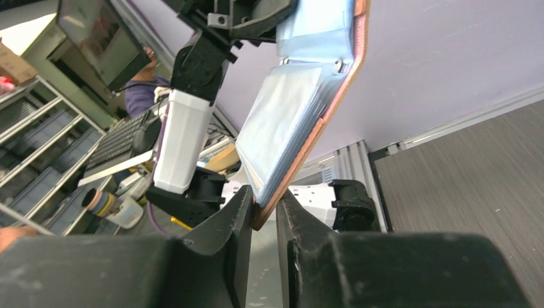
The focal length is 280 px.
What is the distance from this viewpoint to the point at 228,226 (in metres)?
0.089

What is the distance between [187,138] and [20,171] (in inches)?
144.62

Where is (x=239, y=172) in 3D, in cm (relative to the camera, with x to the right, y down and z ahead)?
(-8.6, 4.6, 82.8)

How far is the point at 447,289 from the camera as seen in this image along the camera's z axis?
0.098 ft

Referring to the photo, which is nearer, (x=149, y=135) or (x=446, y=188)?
(x=446, y=188)

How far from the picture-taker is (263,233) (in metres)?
0.736

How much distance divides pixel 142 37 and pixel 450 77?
714mm

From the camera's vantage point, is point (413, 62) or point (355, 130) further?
point (355, 130)

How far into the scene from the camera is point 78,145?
3.625 metres

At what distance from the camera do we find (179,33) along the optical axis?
635 millimetres

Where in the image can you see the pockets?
(282,122)

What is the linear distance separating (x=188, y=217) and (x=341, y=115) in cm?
47.8

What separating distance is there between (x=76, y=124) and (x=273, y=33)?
4335 millimetres

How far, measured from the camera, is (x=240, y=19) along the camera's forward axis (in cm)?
21.1

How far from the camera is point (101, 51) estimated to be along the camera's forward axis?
0.607m

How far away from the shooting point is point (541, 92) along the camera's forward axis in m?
0.584

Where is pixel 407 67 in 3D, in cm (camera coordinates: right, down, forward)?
(31.8, -20.7, 63.2)

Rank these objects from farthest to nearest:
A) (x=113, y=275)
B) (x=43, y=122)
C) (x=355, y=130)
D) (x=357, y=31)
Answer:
(x=43, y=122) → (x=355, y=130) → (x=357, y=31) → (x=113, y=275)
